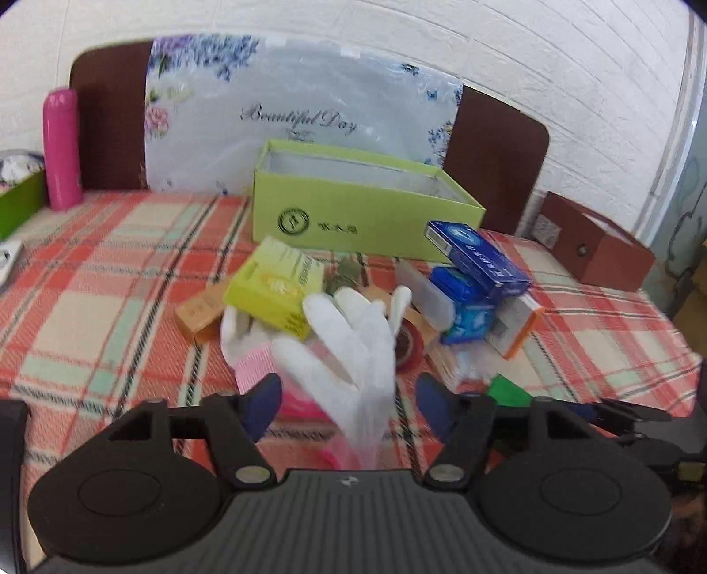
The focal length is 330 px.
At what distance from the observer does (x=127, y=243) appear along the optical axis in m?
0.318

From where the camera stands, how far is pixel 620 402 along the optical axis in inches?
8.20

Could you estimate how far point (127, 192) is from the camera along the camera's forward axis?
42.4 cm

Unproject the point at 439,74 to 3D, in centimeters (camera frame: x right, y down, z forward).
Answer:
(14.3, -35.3, 41.3)

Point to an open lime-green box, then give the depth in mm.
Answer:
(354, 212), 358 mm

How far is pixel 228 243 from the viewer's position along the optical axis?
355mm

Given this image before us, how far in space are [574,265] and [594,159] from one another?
28.8 cm

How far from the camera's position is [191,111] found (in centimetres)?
38.5

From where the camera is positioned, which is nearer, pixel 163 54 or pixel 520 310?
pixel 520 310

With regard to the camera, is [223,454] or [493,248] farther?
[493,248]

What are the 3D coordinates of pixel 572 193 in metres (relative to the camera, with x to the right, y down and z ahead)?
(0.505, -0.238, 0.587)

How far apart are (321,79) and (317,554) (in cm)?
50.1

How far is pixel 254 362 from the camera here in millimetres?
215

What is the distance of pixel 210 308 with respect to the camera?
244 millimetres

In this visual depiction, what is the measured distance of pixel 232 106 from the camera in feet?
1.297

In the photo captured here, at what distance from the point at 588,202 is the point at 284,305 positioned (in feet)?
2.506

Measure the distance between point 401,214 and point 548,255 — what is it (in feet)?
1.219

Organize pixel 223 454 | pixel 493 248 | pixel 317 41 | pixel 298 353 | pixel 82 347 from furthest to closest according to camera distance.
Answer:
pixel 317 41 > pixel 493 248 > pixel 82 347 > pixel 298 353 > pixel 223 454
